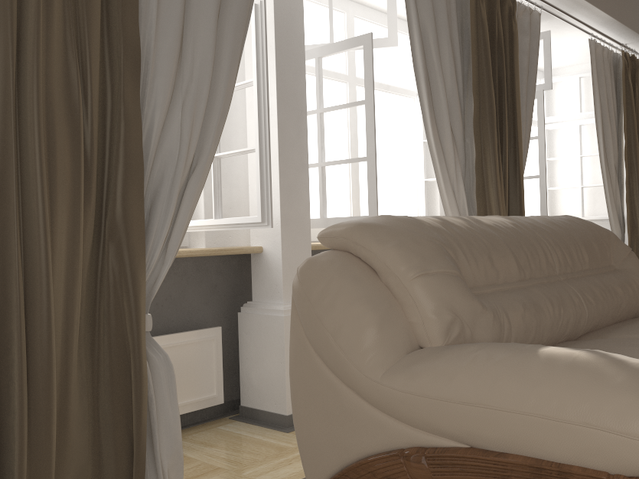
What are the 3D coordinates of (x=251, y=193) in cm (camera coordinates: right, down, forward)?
(-32, -21, 315)

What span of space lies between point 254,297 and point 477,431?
1750 millimetres

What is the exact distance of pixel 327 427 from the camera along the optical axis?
185 centimetres

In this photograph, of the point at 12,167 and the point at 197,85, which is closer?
the point at 12,167

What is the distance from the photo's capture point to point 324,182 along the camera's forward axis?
3451 millimetres

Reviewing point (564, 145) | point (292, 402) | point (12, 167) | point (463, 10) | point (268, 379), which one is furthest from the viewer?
point (564, 145)

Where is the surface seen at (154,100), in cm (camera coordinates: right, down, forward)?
(-52, -44, 211)

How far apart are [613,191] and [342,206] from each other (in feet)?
7.81

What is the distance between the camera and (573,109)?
6223 mm

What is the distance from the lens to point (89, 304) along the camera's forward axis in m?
1.96

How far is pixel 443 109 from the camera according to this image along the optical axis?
3.38m

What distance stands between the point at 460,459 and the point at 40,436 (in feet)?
3.40

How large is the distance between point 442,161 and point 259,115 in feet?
3.66

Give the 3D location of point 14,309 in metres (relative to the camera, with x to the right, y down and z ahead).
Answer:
(-0.76, 0.17, 1.67)

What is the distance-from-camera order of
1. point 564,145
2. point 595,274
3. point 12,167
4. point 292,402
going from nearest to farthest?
point 12,167 → point 292,402 → point 595,274 → point 564,145

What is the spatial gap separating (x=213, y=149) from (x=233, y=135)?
105 centimetres

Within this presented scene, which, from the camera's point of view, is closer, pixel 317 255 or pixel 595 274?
pixel 317 255

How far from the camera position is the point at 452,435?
62.6 inches

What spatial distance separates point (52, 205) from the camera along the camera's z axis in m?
1.75

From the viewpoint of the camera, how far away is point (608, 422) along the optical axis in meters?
1.35

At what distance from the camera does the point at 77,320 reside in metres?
1.83

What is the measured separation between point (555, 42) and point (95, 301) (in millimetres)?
4583

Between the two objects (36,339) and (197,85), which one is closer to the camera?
(36,339)
